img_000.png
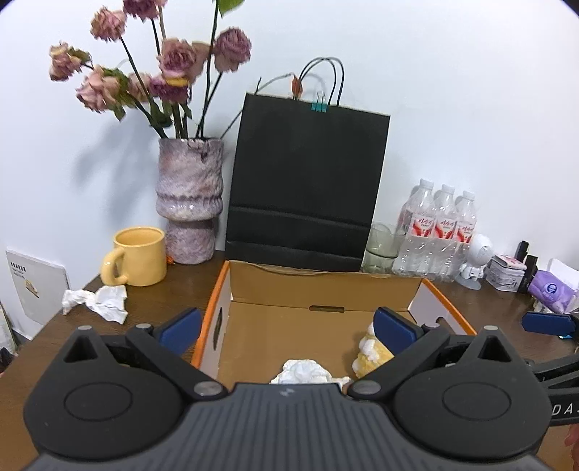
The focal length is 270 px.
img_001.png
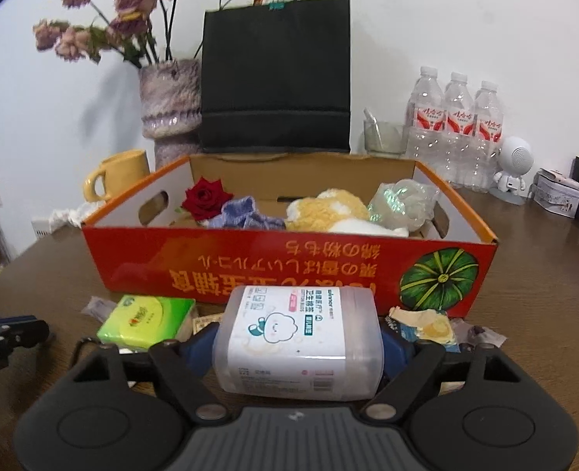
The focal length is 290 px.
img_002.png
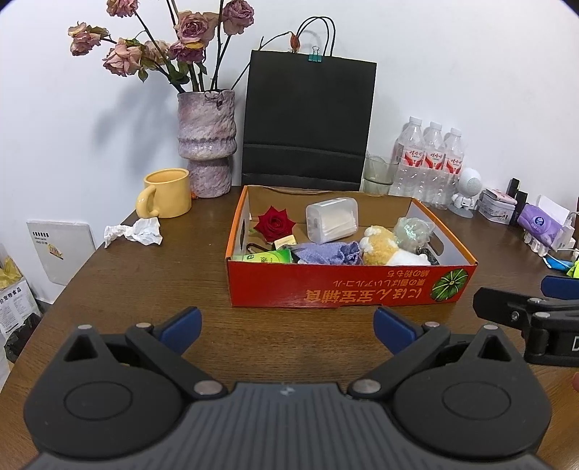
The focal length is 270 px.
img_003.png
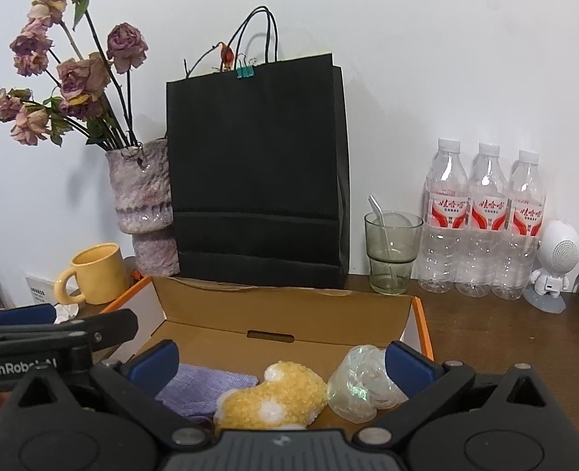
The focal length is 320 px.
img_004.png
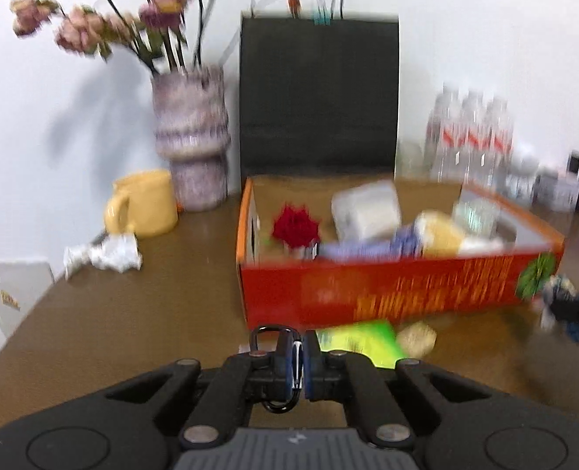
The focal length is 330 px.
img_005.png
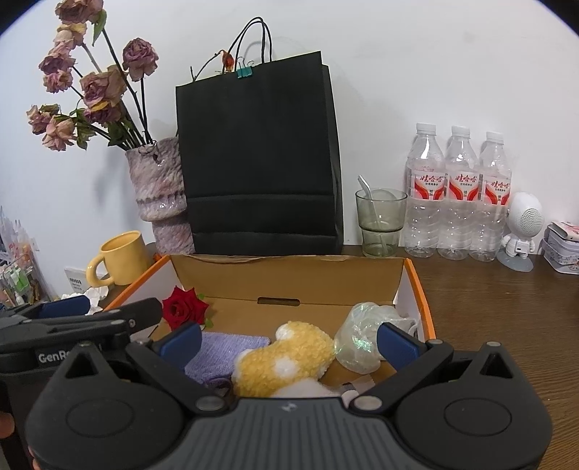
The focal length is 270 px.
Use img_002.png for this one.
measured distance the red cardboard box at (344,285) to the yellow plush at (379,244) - 9.0 cm
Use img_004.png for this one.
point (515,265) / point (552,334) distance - 8.5 cm
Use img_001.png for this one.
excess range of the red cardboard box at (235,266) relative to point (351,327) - 7.0 cm
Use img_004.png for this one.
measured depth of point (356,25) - 43.6 cm
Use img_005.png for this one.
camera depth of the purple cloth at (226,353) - 27.2 cm
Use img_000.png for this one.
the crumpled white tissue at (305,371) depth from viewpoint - 26.3 cm
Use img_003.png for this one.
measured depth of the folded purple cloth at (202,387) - 27.5 cm
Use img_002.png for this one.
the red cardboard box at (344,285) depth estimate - 30.2 cm
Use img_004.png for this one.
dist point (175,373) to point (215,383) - 1.4 cm
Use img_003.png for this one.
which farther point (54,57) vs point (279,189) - Point (54,57)
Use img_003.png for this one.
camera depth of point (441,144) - 39.0 cm
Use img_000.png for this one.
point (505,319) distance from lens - 43.3 cm
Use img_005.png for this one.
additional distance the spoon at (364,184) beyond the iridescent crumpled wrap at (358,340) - 23.2 cm
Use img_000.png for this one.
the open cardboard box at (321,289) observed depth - 41.6 cm
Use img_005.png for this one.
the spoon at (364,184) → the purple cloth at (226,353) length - 35.7 cm
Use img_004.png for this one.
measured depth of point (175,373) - 8.4 cm
